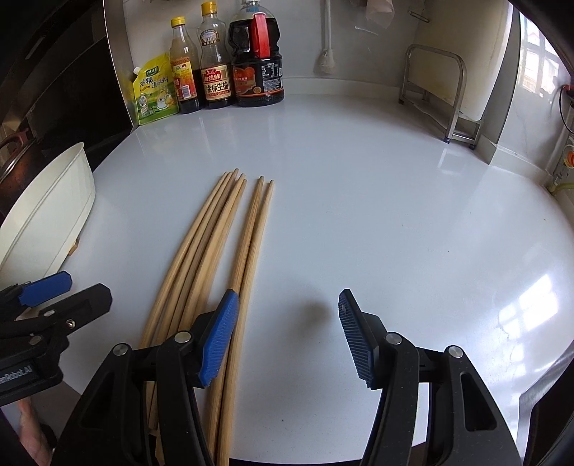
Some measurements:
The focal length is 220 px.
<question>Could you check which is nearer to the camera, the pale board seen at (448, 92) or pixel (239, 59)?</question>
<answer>pale board seen at (448, 92)</answer>
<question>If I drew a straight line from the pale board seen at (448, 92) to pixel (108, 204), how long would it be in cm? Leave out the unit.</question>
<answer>55.2</answer>
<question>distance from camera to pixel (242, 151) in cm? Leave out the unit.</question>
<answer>25.3</answer>
